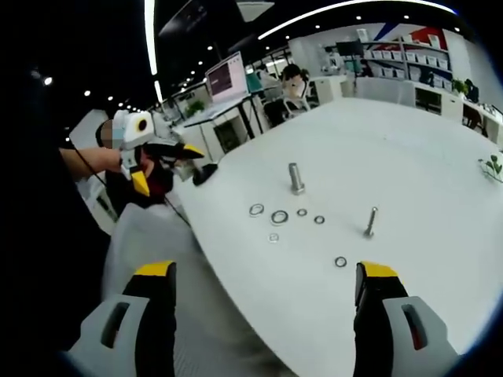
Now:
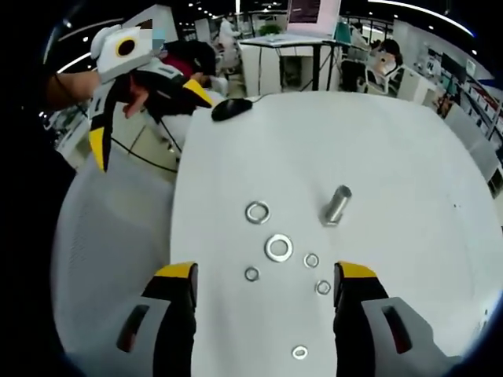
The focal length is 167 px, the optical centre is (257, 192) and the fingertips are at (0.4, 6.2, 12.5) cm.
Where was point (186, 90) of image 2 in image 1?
[187, 150]
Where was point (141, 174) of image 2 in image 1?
[163, 225]
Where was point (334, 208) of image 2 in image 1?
[295, 181]
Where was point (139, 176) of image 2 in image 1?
[162, 227]
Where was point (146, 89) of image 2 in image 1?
[152, 159]
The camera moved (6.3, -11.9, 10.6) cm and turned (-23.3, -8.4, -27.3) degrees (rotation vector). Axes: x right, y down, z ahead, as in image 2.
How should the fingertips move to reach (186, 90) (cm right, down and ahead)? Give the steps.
Match in image 1: (187, 150)
Lens distortion: too large to triangulate
Estimated depth ≈ 16.2 cm
Right of the camera ≈ -8.5 cm
Down from the camera ≈ -12.3 cm
Offset = (right, down, depth) - fingertips = (-8.5, -12.3, 16.2) - (0.4, 6.2, 12.5) = (-8.9, -18.5, 3.7) cm
Between the fingers? no
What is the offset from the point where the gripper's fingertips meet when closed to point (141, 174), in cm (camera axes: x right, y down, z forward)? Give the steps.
Match in image 1: (163, 225)
Lens distortion: too large to triangulate
Estimated depth ≈ 22.5 cm
Right of the camera ≈ -18.8 cm
Down from the camera ≈ -2.9 cm
Offset = (right, down, depth) - fingertips = (-18.8, -2.9, 22.5) - (0.4, 6.2, 12.5) = (-19.2, -9.1, 10.0) cm
Between the fingers? no
